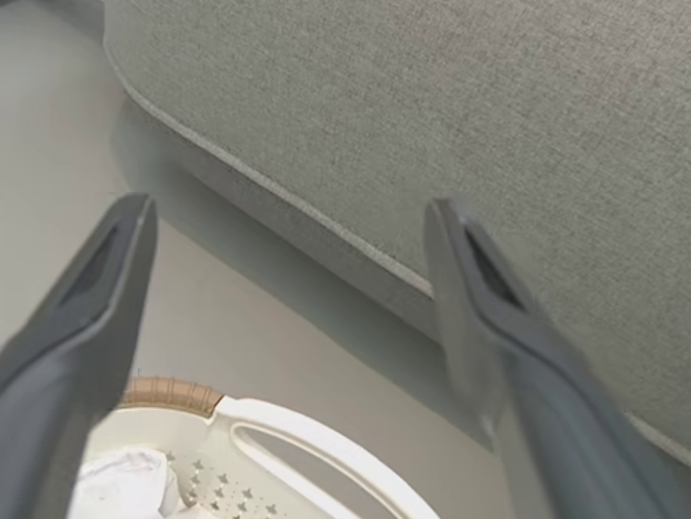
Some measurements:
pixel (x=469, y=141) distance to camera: 11.9 in
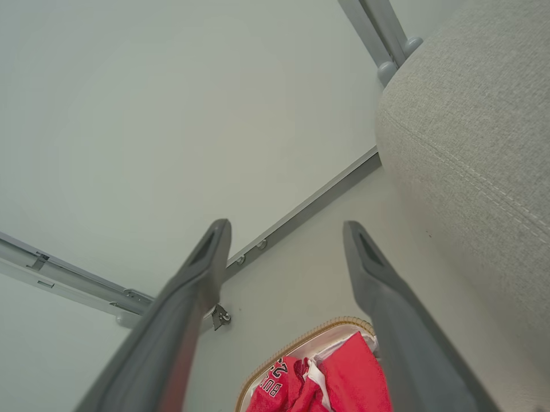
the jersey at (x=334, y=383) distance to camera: 15.4 in
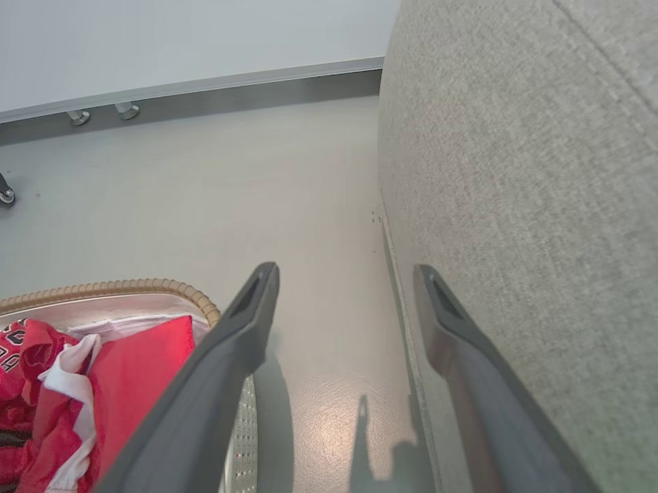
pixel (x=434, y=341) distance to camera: 3.3 in
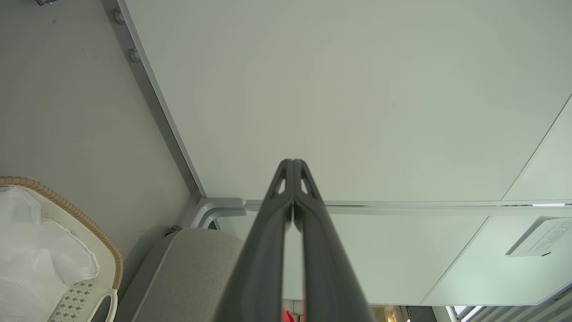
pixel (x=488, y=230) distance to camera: 30.9 in
